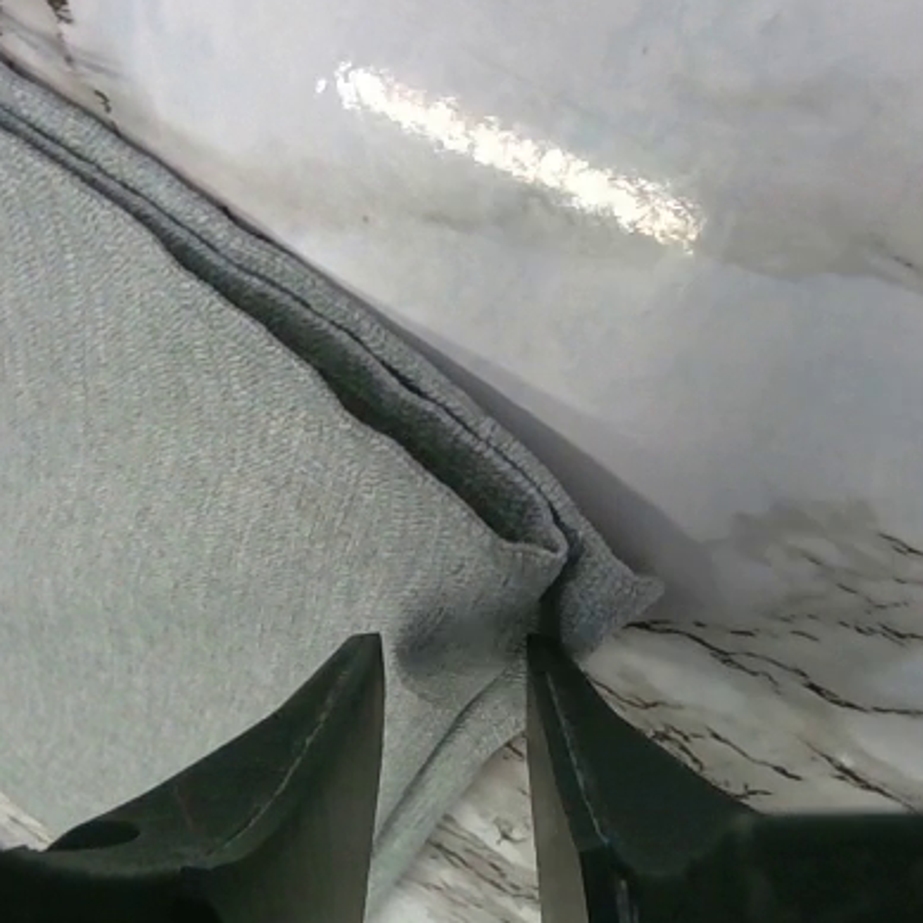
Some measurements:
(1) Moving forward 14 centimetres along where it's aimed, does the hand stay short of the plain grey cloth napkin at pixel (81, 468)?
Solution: Nope.
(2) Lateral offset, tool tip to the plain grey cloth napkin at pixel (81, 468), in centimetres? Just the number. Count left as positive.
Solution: 8.2
